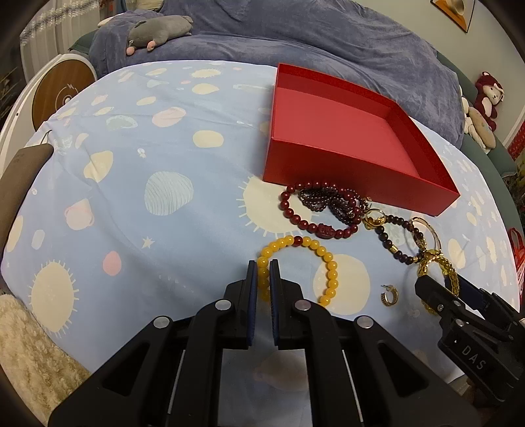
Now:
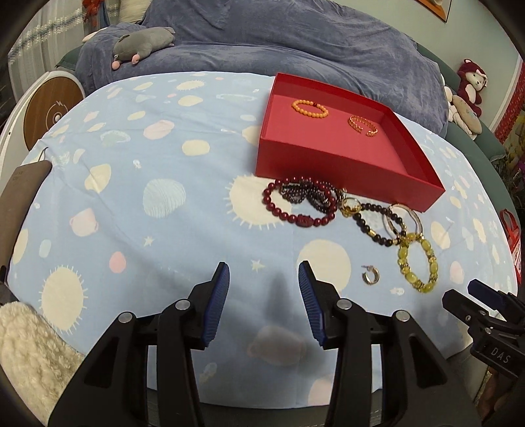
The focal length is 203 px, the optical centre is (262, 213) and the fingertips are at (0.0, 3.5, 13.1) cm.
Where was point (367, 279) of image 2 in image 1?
[385, 299]
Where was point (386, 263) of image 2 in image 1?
[405, 282]
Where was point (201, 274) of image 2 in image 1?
[206, 286]
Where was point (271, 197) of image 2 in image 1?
[290, 202]
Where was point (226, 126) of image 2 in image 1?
[242, 118]
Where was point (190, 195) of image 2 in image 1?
[198, 193]
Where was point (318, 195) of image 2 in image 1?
[342, 204]
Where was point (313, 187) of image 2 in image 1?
[336, 195]
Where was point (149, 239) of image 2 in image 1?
[148, 240]
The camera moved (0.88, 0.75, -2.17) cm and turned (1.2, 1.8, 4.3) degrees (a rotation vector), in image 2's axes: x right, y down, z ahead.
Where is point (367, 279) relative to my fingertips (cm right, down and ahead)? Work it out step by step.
In image 1: (385, 299)
Lens distortion: too large to triangulate
Estimated depth ≈ 15.5 cm
Right of the camera ≈ 9.2 cm
Down from the camera ≈ 5.8 cm
From the fingertips = (right, down, depth) − fingertips = (9.2, 5.8, 15.5) − (0.0, 3.5, 13.1) = (9.2, 2.3, 2.4) cm
Between the fingers? no
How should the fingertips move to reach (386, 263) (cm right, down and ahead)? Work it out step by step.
In image 1: (405, 282)
Lens distortion: too large to triangulate
Estimated depth ≈ 16.8 cm
Right of the camera ≈ 12.1 cm
Down from the camera ≈ 4.9 cm
From the fingertips = (right, down, depth) − fingertips = (12.1, 4.9, 16.8) − (0.0, 3.5, 13.1) = (12.1, 1.4, 3.7) cm
Between the fingers? no
